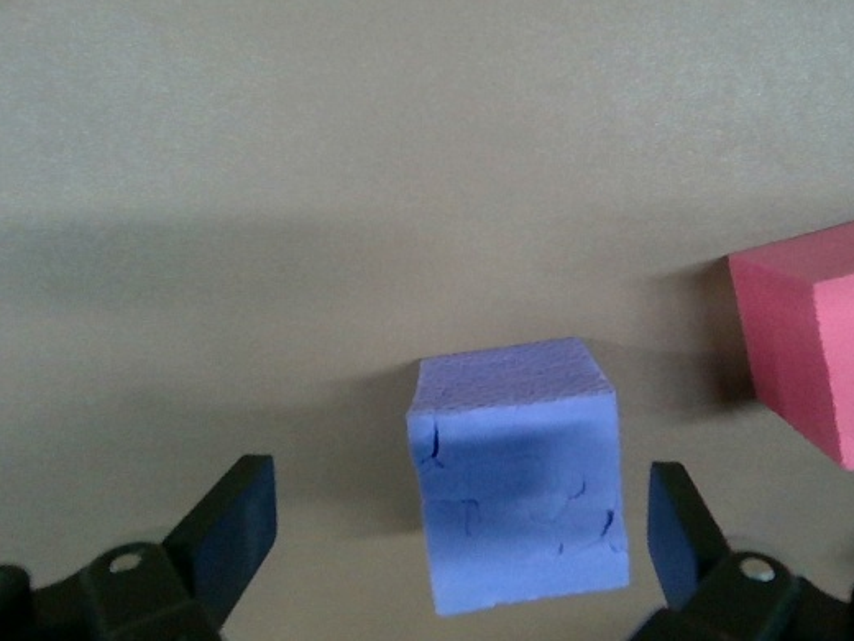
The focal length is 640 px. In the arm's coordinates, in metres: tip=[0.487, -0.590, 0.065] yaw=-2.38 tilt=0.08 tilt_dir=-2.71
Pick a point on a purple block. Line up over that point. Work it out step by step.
Purple block: pixel (509, 426)
Spot straight below the gripper: (462, 471)
Error right in the picture: about 0.014 m
Error up in the picture: about 0.013 m
Picture right, in the arm's axes = (cos(yaw), sin(yaw)) = (cos(-2.38), sin(-2.38)) = (-0.724, -0.690)
Picture up, in the arm's axes = (-sin(yaw), cos(yaw)) = (0.690, -0.724)
Move = error right * picture right + error up * picture up = 0.014 * (-0.724, -0.690) + 0.013 * (0.690, -0.724) = (-0.001, -0.019) m
New position = tip + move = (0.487, -0.590) + (-0.001, -0.019) = (0.486, -0.609) m
Distance to move = sqrt((-0.001)^2 + (-0.019)^2) = 0.019 m
Lined up already (within 0.02 m)? 0.019 < 0.02, so yes
